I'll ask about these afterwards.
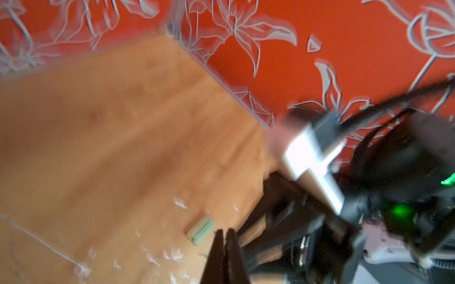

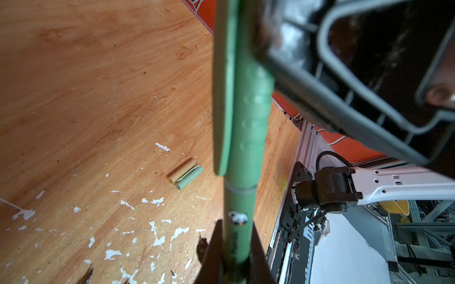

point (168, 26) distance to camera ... 17.1 inches
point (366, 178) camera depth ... 12.4 inches
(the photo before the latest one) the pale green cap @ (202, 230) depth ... 15.1 inches
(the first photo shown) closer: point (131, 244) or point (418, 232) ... point (418, 232)
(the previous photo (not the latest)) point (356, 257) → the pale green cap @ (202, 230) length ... 11.6 inches
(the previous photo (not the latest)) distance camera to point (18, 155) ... 11.9 inches
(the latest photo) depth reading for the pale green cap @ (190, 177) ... 11.8 inches
